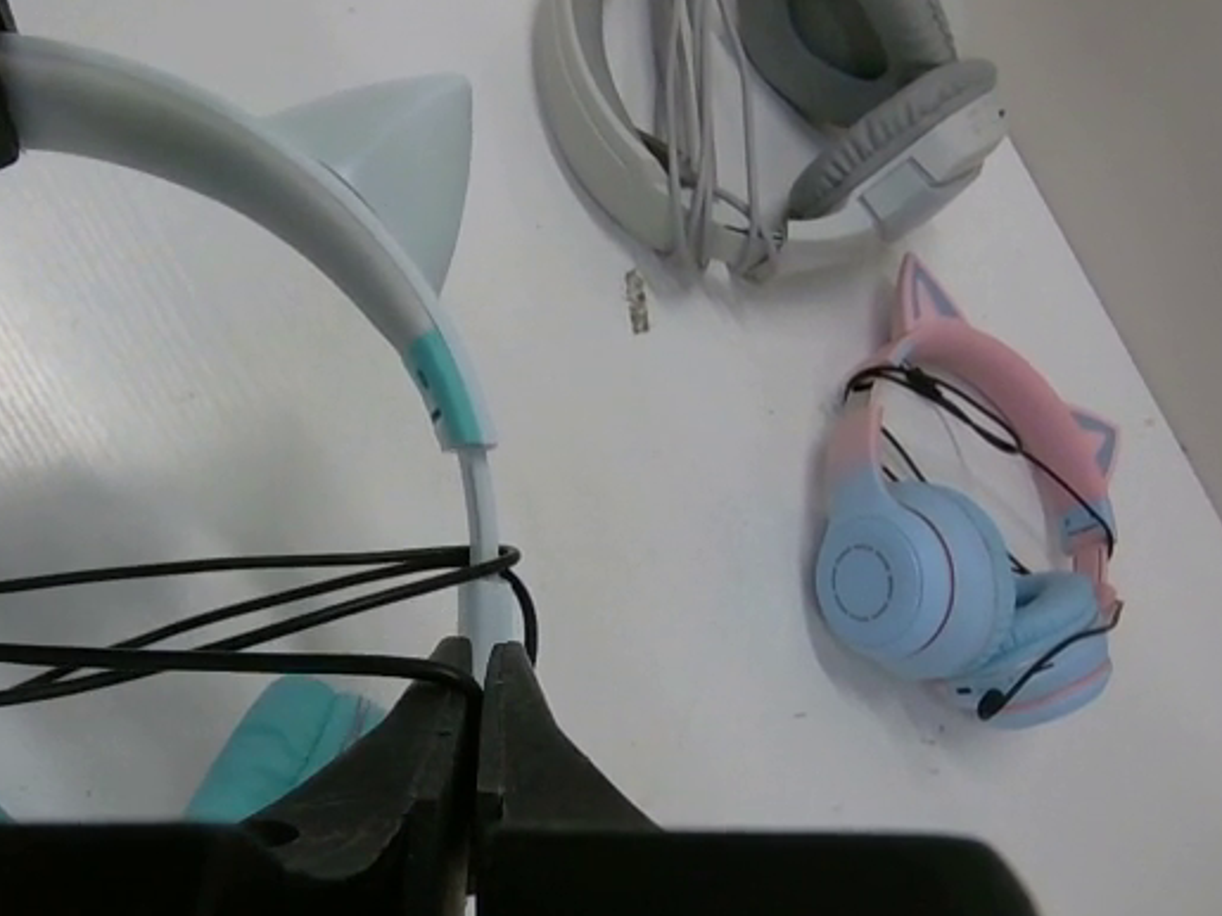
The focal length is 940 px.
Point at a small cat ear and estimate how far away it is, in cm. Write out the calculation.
Location: (921, 300)
Endpoints: (908, 254), (927, 321)
Size in pixels = √((927 - 908)² + (321 - 254)²) = 70 px
Physical size ≈ 3.5 cm
Distance = focal length × physical size / size in pixels = 940 × 3.5 / 70 = 47.0 cm
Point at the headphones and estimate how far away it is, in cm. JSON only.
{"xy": [921, 594], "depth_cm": 38.0}
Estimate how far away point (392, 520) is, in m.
0.365
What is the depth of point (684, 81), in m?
0.438
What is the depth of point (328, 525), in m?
0.355
